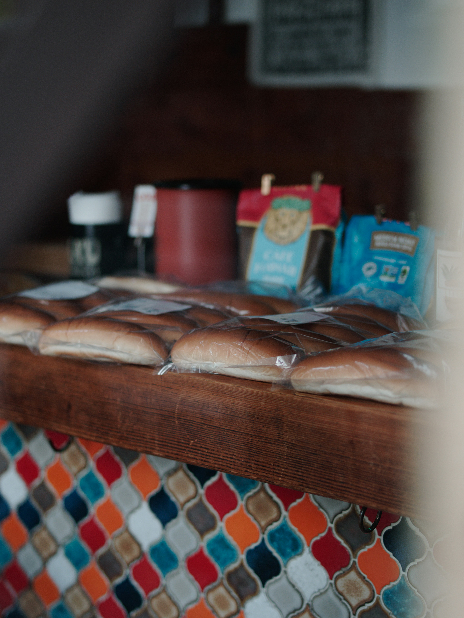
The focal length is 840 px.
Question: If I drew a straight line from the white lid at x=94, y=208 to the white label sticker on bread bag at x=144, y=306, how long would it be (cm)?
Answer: 35.5 cm

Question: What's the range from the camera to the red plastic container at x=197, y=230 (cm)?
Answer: 116.6 cm

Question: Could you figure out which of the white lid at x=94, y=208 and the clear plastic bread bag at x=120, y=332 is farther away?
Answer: the white lid

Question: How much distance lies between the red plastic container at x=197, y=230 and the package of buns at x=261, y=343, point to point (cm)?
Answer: 36.3 cm

